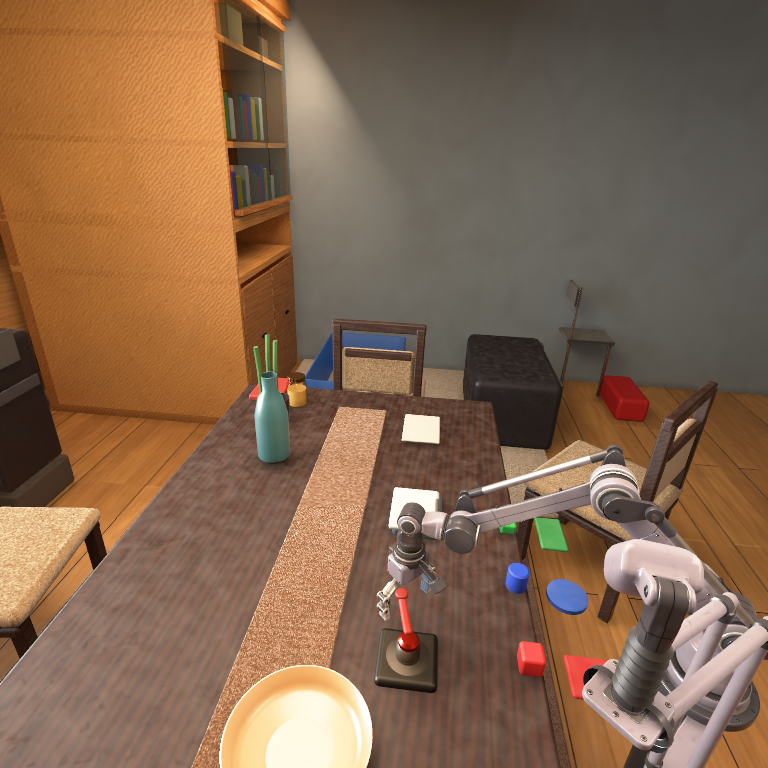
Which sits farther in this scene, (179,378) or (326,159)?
(326,159)

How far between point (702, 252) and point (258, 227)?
3.379 metres

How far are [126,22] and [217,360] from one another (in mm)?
1796

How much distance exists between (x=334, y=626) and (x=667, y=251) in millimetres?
3761

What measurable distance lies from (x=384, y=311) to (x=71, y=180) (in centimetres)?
229.8

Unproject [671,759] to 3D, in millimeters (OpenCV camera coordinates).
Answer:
(462, 603, 796)

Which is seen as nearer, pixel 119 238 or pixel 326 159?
pixel 119 238

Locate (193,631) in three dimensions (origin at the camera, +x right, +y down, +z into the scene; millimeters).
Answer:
(-426, 554, 1108)

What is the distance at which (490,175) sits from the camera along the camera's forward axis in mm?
3631

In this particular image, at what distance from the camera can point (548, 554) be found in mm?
2397

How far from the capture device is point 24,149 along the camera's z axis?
274.3cm

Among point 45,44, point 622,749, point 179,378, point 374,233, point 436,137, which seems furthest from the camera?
point 374,233

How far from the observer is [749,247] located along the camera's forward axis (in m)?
3.646

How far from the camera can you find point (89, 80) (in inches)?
100.72

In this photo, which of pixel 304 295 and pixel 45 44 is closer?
pixel 45 44

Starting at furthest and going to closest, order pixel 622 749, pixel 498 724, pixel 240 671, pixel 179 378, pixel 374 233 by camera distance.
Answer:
pixel 374 233
pixel 179 378
pixel 622 749
pixel 240 671
pixel 498 724

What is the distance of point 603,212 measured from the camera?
3653 mm

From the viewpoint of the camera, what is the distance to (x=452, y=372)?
426.1 cm

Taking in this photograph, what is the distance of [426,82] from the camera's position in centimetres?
342.7

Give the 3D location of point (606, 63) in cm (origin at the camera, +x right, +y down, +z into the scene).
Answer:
(146.8, -211.5, 326.9)

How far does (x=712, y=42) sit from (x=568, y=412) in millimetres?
2558

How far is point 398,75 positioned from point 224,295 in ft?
6.470

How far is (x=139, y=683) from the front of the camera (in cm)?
99.8
